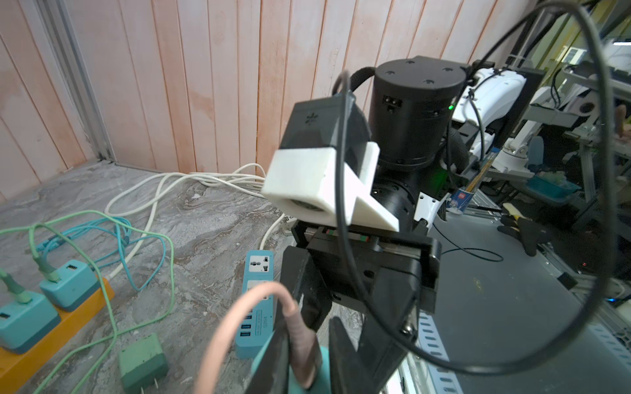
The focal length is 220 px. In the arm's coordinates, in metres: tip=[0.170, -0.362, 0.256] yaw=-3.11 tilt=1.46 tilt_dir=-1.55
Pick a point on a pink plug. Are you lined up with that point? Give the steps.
Pink plug: pixel (300, 340)
Where the gripper would land if lowered vertically: (310, 326)
Offset right in the image ≈ -0.004 m
Offset up in the image ≈ -0.009 m
Image right, in the arm's axes = (cos(yaw), sin(yaw)) = (cos(-3.11), sin(-3.11)) = (-1.000, -0.032)
Image up, in the arm's axes = (-sin(yaw), cos(yaw)) = (0.032, -1.000)
Move = offset right × image right + offset up × image up = -0.004 × (-1.000, -0.032) + (-0.009) × (0.032, -1.000) = (0.004, 0.009) m
Goal = tip + move = (0.170, -0.362) + (0.004, 0.009) = (0.174, -0.353) m
Length of the move = √(0.004² + 0.009²) = 0.010 m
Lined up (within 0.02 m)? 0.010 < 0.02, so yes
